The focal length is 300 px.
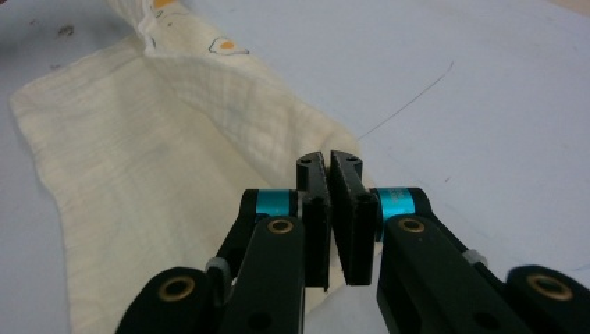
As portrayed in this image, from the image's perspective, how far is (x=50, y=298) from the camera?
16.6cm

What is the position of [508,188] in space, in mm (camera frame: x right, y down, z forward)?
(121, 12, 170)

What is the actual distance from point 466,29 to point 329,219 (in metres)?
0.240

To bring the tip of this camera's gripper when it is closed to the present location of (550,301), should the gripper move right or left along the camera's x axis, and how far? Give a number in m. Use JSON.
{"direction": "right", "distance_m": 0.034}

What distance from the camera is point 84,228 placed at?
185mm

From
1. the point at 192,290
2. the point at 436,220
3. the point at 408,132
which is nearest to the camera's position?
the point at 192,290

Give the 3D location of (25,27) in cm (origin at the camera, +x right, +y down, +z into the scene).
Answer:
(-28.4, -14.7, 31.8)

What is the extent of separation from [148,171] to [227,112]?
70 mm

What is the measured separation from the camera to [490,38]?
0.762 ft

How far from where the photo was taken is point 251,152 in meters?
0.178

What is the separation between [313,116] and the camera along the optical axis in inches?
6.12

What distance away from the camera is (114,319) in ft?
0.512

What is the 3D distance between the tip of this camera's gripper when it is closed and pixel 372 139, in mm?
96

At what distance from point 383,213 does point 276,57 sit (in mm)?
199

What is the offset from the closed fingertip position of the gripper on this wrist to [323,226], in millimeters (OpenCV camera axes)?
(-1, 9, -34)

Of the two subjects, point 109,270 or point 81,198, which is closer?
point 109,270

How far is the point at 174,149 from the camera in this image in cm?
20.9

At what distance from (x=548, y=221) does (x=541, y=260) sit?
0.023 meters

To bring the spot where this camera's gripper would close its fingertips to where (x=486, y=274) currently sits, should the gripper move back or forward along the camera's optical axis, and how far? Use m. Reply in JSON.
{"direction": "back", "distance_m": 0.051}

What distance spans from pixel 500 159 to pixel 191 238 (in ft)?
0.617

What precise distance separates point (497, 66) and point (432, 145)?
89 mm

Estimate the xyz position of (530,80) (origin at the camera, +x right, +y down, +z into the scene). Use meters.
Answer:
(0.163, -0.060, 0.207)

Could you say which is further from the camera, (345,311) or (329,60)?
(329,60)

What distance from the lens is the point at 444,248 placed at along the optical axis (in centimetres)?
6.2

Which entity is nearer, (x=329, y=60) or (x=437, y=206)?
(x=437, y=206)

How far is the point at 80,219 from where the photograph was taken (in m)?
0.189

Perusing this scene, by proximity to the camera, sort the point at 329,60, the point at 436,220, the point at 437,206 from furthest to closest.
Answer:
1. the point at 329,60
2. the point at 437,206
3. the point at 436,220
